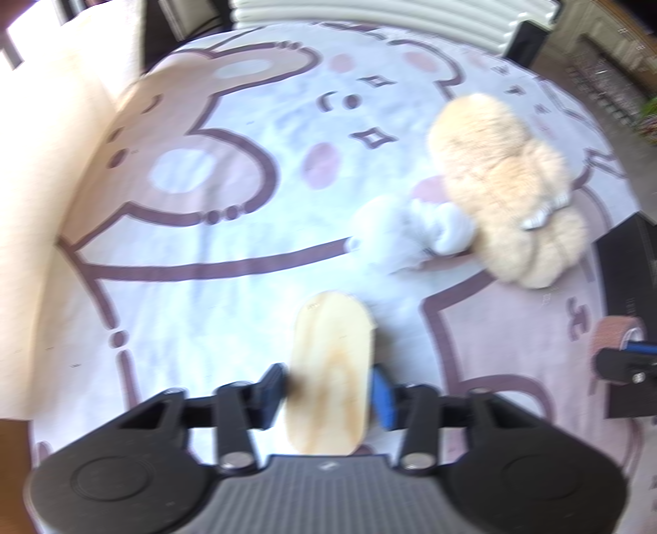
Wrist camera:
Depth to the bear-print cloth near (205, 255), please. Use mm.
Roughly 198 millimetres

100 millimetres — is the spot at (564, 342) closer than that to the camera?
Nope

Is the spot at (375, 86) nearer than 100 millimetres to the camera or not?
Nope

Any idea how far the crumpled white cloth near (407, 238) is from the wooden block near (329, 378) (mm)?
Roughly 90 millimetres

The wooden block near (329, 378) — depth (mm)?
Roughly 149 millimetres

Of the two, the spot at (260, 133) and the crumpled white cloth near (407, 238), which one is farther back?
The spot at (260, 133)

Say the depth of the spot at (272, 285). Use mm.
Roughly 192 millimetres

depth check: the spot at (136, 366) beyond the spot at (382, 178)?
Nope

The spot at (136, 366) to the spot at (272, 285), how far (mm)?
Roughly 109 millimetres

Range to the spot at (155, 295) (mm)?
Roughly 189 millimetres

